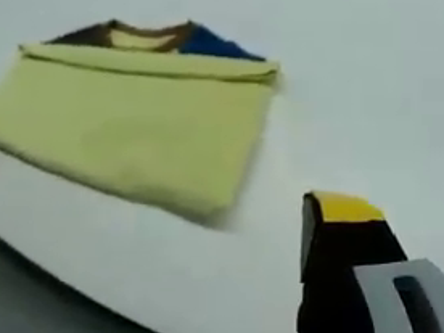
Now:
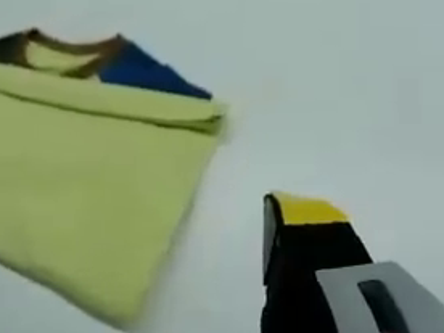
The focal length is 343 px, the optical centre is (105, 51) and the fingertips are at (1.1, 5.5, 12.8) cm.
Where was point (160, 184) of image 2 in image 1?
[234, 120]
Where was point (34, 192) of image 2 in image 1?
[135, 136]
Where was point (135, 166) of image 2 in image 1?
[215, 109]
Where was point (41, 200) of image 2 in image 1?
[141, 141]
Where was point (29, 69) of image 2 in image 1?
[115, 49]
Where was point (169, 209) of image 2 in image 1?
[243, 138]
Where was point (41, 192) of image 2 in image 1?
[141, 135]
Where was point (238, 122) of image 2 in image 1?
[289, 79]
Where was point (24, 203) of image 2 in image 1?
[128, 146]
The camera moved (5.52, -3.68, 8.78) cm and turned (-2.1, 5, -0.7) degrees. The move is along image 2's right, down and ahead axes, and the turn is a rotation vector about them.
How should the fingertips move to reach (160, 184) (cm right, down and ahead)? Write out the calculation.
Same point in image 1: (234, 120)
Lens distortion: large, but it mostly cancels out here
With the camera's turn undone = (234, 120) rotated by (2.1, -5, 0.7) degrees = (199, 107)
Parallax in y = 107 - 184 = -77 px
Pixels from centre = 107 - 51 = 56 px
Depth = (focal length × move down - pixels from centre × move ahead) / parallax = (343 × (-3.68) - 56 × 8.78) / (-77) = (-1262.24 - 491.68) / (-77) = -1753.92 / (-77) = 22.8 cm
Right of the camera ≈ 3.9 cm
Down from the camera ≈ 9.4 cm
From the fingertips = (right, down, depth) - fingertips = (3.9, 9.4, 22.8) - (1.1, 5.5, 12.8) = (2.8, 3.9, 10.0) cm
Between the fingers? no
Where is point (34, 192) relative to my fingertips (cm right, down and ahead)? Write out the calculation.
Same point in image 1: (135, 136)
Lens distortion: too large to triangulate
Depth ≈ 24.2 cm
Right of the camera ≈ -5.4 cm
Down from the camera ≈ 10.8 cm
From the fingertips = (right, down, depth) - fingertips = (-5.4, 10.8, 24.2) - (1.1, 5.5, 12.8) = (-6.5, 5.3, 11.4) cm
Between the fingers? no
